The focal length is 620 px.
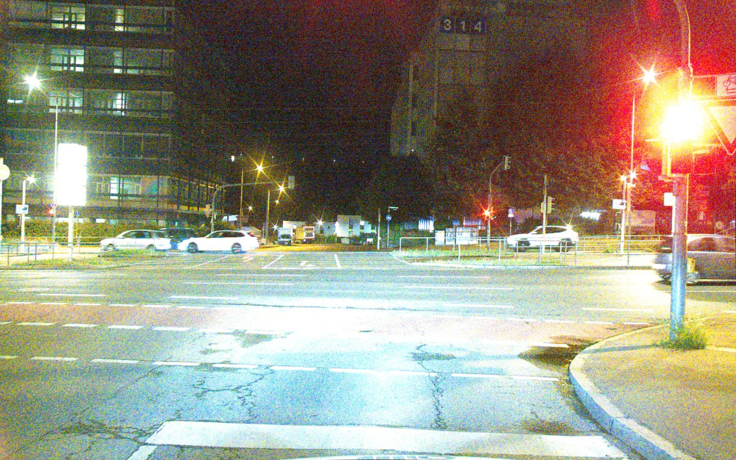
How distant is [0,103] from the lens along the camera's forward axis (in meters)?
63.1

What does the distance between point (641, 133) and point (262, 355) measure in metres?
48.6

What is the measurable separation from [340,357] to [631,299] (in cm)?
982

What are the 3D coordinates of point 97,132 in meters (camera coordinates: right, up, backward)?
(-26.38, 8.57, -59.07)

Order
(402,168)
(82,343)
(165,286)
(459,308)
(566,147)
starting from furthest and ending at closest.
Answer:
1. (402,168)
2. (566,147)
3. (165,286)
4. (459,308)
5. (82,343)

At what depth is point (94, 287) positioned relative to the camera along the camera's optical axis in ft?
52.2

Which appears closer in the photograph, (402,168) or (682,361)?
(682,361)

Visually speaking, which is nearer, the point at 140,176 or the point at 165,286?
the point at 165,286

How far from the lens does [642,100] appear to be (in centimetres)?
5006

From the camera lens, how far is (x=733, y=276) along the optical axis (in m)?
17.9

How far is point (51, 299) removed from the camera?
13.0 metres

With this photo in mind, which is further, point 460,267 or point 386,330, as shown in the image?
point 460,267

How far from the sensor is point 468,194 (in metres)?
56.4

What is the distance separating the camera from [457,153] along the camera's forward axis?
53.8 meters

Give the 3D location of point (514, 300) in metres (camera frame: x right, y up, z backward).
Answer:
(3.27, -1.64, -14.38)

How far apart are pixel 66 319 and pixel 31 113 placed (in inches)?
2254

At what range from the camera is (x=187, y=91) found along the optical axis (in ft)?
200

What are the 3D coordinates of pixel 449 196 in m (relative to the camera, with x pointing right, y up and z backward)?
(6.37, 2.43, -52.48)

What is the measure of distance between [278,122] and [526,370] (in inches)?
1019

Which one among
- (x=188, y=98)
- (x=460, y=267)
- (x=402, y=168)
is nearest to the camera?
(x=460, y=267)

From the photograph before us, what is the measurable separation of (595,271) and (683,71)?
1380cm

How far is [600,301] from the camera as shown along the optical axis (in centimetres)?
1429

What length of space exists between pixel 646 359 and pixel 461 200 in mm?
47219
